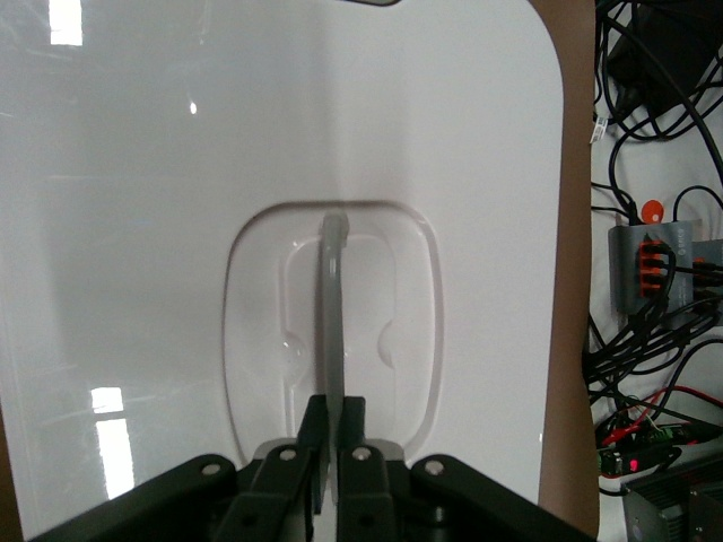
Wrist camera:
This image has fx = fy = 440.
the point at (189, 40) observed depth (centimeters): 15.2
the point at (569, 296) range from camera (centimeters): 45.1
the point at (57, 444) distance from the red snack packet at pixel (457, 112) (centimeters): Not in frame.
